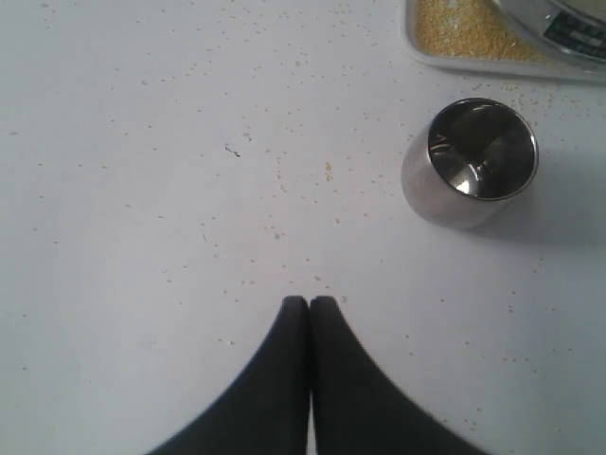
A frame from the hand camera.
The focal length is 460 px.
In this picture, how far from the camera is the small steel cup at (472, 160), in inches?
13.2
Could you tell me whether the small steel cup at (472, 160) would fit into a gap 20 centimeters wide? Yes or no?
yes
